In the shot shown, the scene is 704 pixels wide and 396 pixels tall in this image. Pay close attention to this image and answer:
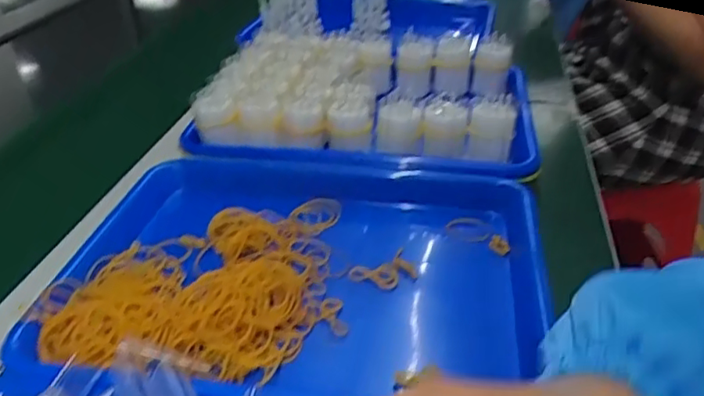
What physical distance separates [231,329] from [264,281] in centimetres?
4.1

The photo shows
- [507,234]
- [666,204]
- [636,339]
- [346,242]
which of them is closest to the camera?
[636,339]

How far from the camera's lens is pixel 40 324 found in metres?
0.372

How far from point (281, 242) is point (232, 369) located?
0.126 m

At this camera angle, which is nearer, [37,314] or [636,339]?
[636,339]

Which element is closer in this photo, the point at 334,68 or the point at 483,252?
the point at 483,252

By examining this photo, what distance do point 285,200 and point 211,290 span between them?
13.9 centimetres

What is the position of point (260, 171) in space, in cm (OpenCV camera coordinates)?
(-8.0, -2.4, 52.6)

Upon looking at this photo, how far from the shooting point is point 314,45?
63.4cm

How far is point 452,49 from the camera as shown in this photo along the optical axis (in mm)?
674

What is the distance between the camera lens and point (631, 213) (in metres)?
1.094

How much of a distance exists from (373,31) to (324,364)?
0.527m

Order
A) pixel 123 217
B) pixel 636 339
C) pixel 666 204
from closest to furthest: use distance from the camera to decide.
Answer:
pixel 636 339
pixel 123 217
pixel 666 204

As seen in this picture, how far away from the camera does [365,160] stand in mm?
509

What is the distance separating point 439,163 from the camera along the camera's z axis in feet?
1.674

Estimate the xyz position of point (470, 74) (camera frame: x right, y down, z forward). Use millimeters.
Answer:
(137, -143, 692)

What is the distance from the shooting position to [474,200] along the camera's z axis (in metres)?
0.499

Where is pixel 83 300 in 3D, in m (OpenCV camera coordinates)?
(-0.175, 0.067, 0.389)

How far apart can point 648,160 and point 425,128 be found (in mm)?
611

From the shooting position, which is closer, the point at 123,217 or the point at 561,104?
the point at 123,217

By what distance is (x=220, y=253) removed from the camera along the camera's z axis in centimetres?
44.9

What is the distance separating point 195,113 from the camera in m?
0.541

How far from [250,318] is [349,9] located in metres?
0.495
